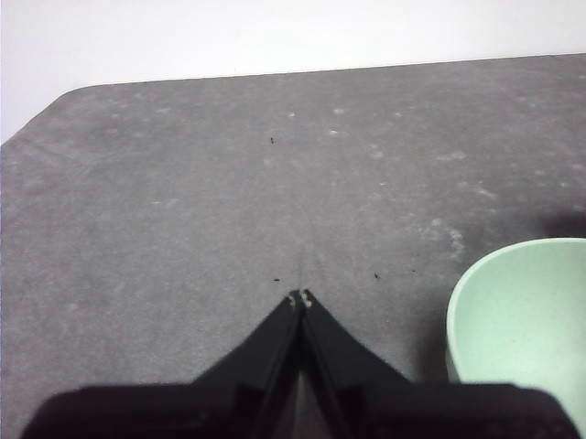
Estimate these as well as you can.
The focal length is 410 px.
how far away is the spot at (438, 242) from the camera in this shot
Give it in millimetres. about 339 mm
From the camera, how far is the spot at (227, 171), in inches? about 18.0 in
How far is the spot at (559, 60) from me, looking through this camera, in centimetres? about 72.4 cm
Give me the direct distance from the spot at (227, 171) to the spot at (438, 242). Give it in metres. about 0.237 m
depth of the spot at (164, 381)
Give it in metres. about 0.247 m
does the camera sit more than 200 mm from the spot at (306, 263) yes
